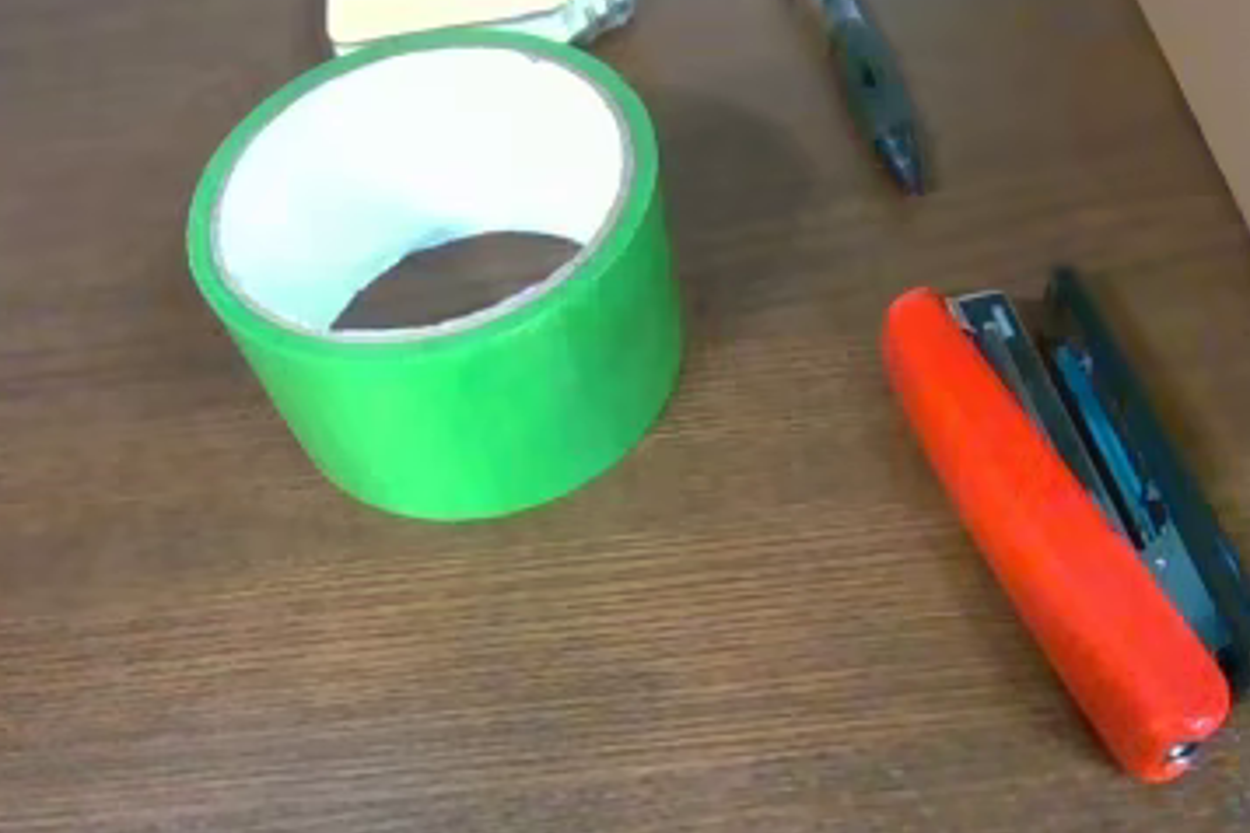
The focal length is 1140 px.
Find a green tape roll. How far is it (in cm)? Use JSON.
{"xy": [463, 134], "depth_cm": 24.6}
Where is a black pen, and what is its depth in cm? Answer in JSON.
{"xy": [863, 54], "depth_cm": 28.2}
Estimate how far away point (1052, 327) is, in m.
0.232
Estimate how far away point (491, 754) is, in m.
0.206
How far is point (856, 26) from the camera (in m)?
0.288
